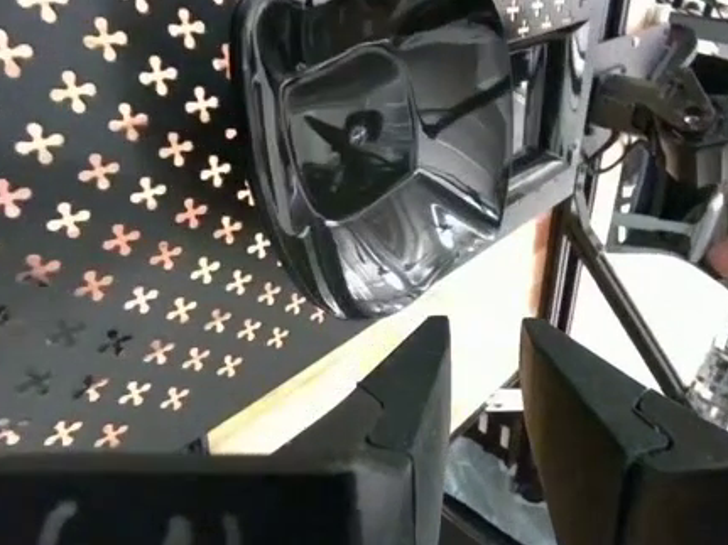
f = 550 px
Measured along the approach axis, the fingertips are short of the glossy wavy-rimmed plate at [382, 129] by 0.05m.
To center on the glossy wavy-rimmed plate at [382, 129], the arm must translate left.
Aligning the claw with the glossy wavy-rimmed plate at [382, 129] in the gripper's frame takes 0.03m left and 0.04m up.
